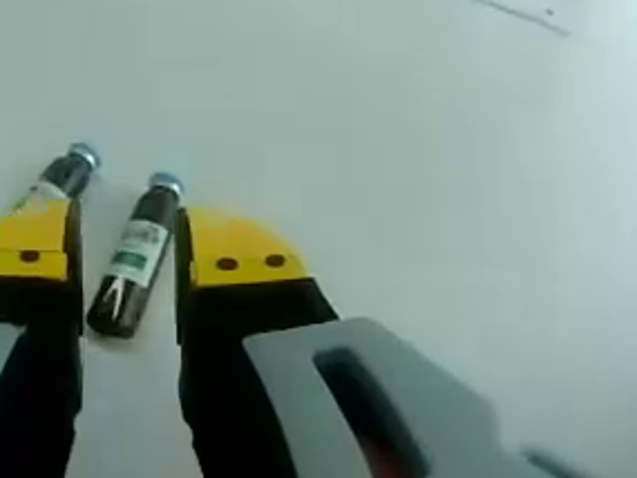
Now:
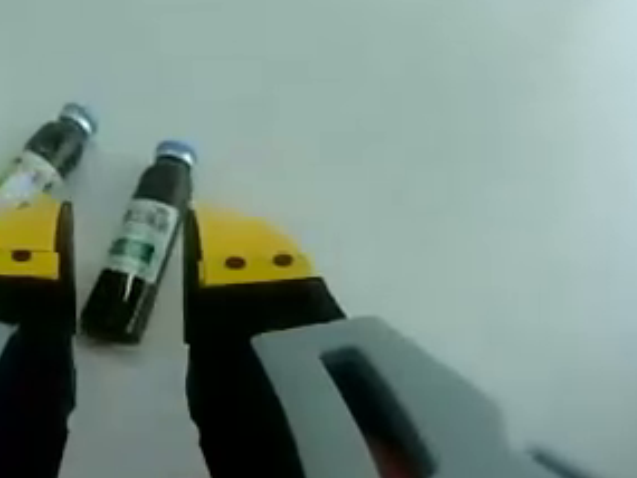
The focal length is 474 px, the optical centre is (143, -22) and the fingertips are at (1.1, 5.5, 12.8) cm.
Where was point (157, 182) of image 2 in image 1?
[151, 206]
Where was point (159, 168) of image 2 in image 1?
[152, 196]
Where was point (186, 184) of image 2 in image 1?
[174, 208]
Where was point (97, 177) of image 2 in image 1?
[100, 203]
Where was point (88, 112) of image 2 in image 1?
[92, 149]
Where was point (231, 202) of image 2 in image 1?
[222, 205]
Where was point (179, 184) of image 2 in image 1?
[169, 209]
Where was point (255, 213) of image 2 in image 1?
[247, 214]
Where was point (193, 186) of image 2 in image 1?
[181, 211]
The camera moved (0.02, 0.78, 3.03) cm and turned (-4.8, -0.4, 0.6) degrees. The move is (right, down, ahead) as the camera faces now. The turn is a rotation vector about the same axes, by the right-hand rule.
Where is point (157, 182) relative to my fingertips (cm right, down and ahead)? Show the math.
Match in image 1: (151, 206)
Lens distortion: too large to triangulate
Depth by eye ≈ 13.7 cm
Right of the camera ≈ 0.4 cm
Down from the camera ≈ 6.3 cm
From the fingertips = (right, down, depth) - fingertips = (0.4, 6.3, 13.7) - (1.1, 5.5, 12.8) = (-0.7, 0.8, 0.9) cm
If I closed now, would that point be between the fingertips? maybe
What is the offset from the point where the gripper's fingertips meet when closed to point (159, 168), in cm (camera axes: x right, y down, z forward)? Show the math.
Match in image 1: (152, 196)
Lens distortion: too large to triangulate
Depth by eye ≈ 14.3 cm
Right of the camera ≈ 0.5 cm
Down from the camera ≈ 6.1 cm
From the fingertips = (right, down, depth) - fingertips = (0.5, 6.1, 14.3) - (1.1, 5.5, 12.8) = (-0.6, 0.6, 1.5) cm
If I closed now, would that point be between the fingertips? no
